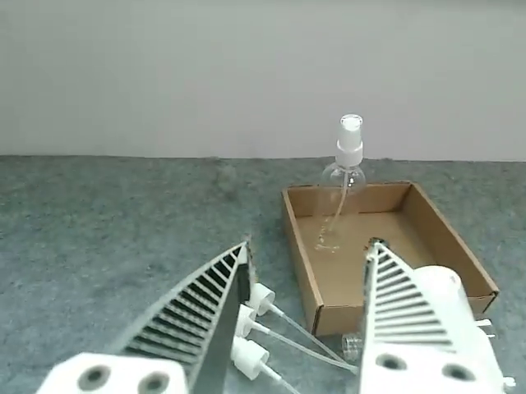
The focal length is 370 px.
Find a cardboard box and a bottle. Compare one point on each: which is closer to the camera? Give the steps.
Cardboard box: at (397, 213), depth ≈ 42.9 cm
Bottle: at (342, 176), depth ≈ 33.2 cm
Compare the depths: 33.2 < 42.9
Answer: bottle
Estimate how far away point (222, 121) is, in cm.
47.9
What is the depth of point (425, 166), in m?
0.515
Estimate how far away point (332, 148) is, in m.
0.513
